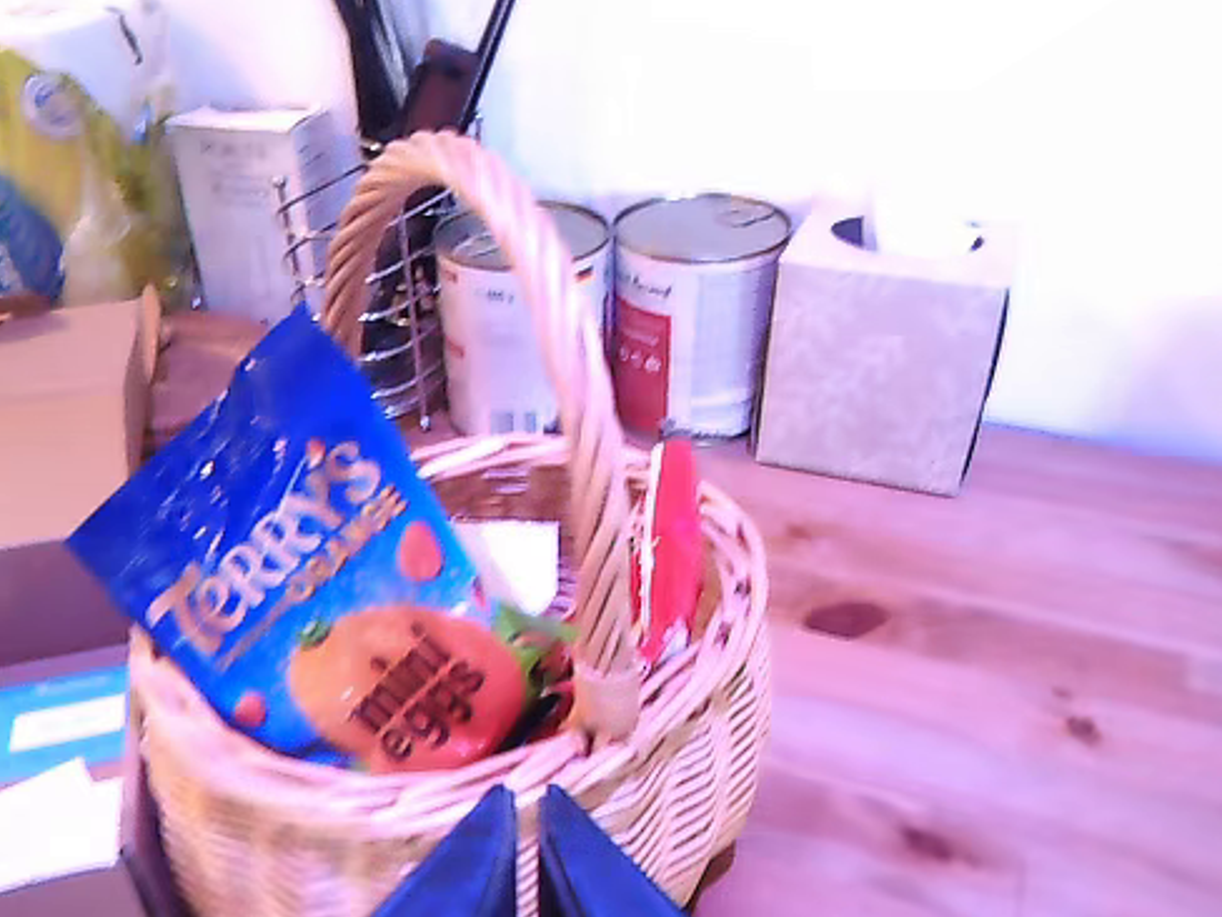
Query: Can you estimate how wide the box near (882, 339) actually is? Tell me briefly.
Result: Somewhere near 4.4 in.
